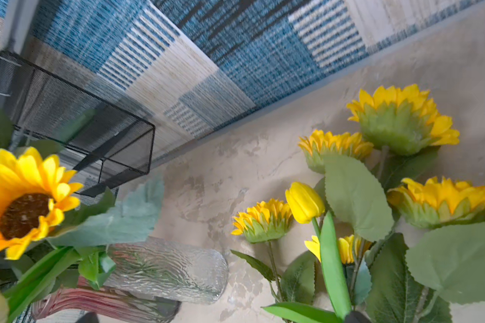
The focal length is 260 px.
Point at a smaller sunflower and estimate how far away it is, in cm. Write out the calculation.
Location: (447, 202)
Edges: (451, 180), (451, 223)
Span in the image = 223 - 180 = 43 px
True span ≈ 3.3 cm
Distance from the camera = focal length × true span / span in the image = 260 × 3.3 / 43 = 20.0 cm
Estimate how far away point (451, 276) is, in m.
0.22
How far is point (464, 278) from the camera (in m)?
0.21
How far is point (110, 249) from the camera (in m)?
0.32
